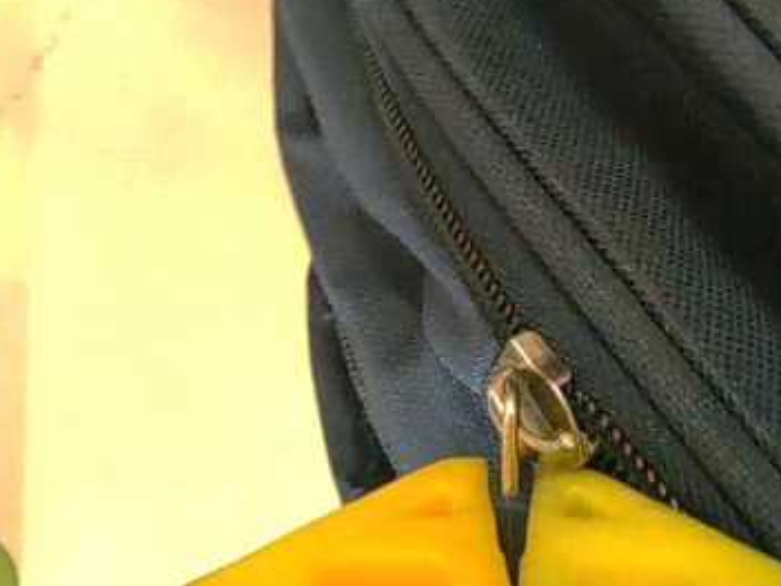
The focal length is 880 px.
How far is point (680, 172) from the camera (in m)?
0.105
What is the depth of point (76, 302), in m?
0.315
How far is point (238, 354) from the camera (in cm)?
27.8
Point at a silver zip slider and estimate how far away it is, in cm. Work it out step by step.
Pixel: (529, 402)
Edge pixels: (512, 338), (543, 458)
Span in pixels = √((543 - 512)² + (458 - 338)²) = 124 px
True span ≈ 1.3 cm
Distance = focal length × true span / span in pixels = 880 × 1.3 / 124 = 9.2 cm
